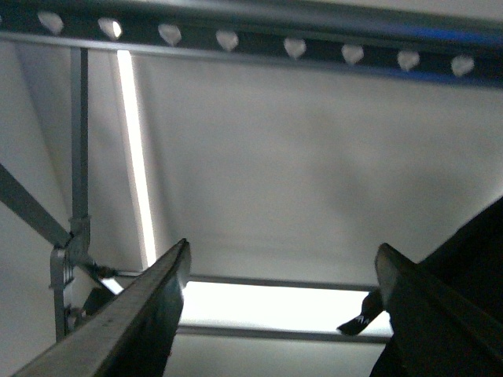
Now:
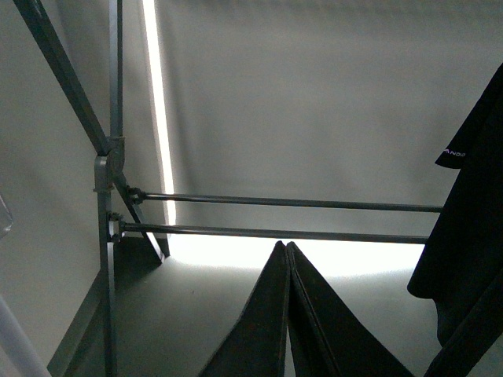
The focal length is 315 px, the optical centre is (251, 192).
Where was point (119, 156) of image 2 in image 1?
[82, 240]
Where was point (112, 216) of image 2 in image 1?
[71, 312]
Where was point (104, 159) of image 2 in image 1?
[61, 251]
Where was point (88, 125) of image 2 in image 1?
[38, 225]
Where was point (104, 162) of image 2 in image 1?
[62, 254]
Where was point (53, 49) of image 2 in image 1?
out of view
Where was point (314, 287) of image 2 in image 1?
on the gripper
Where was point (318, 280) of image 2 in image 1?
on the gripper
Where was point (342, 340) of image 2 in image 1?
on the gripper
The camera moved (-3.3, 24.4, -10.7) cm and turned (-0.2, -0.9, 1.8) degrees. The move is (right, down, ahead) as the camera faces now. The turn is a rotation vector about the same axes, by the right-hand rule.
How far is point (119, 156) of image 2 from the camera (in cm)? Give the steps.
Match in image 1: (82, 240)
Lens distortion: small
With the camera's turn undone = (82, 240) rotated by (0.2, 0.9, -1.8) degrees = (90, 244)
Disparity in y = 244 - 156 = 88 px
Pixels from centre = 244 - 192 = 52 px
Depth = (focal length * move down - pixels from centre * move ahead) / disparity = (315 * 24.4 - 52 * (-10.7)) / 88 = (7686 - (-556.4)) / 88 = 8242.4 / 88 = 93.7 cm
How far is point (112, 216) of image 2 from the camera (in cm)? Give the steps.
Match in image 1: (71, 312)
Lens distortion: small
With the camera's turn undone = (71, 312) rotated by (0.2, 0.9, -1.8) degrees = (82, 315)
Disparity in y = 315 - 216 = 99 px
Pixels from centre = 315 - 192 = 123 px
Depth = (focal length * move down - pixels from centre * move ahead) / disparity = (315 * 24.4 - 123 * (-10.7)) / 99 = (7686 - (-1316.1)) / 99 = 9002.1 / 99 = 90.9 cm
